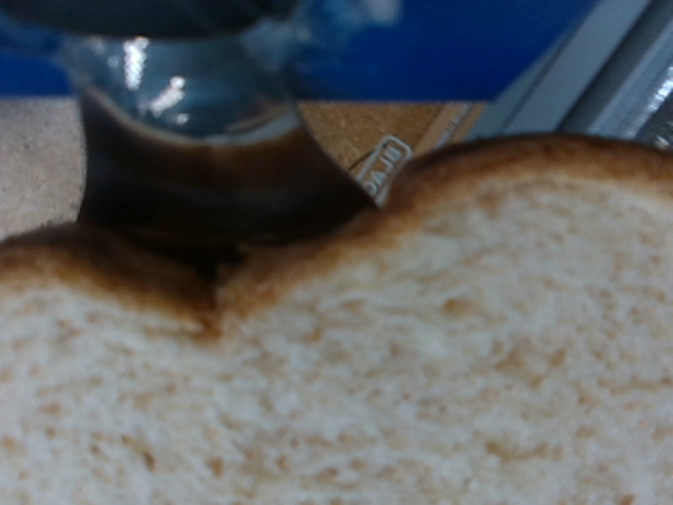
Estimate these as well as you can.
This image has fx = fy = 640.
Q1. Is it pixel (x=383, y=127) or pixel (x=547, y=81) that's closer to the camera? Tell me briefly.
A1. Between pixel (x=383, y=127) and pixel (x=547, y=81), the one closer to the camera is pixel (x=547, y=81).

